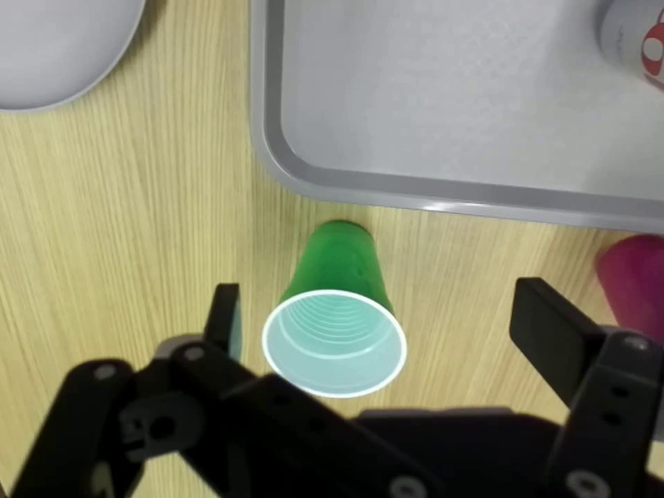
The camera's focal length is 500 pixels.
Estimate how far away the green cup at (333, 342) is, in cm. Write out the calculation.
Real size ≈ 10.6 cm
Opposite edges: (304, 252), (351, 396)
Apparent size = √((351 - 304)² + (396 - 252)²) = 151 px
Depth = focal length · real size / apparent size = 500 · 10.6 / 151 = 35.1 cm
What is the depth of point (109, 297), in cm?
49.2
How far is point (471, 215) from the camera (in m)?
0.38
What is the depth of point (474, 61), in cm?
33.2
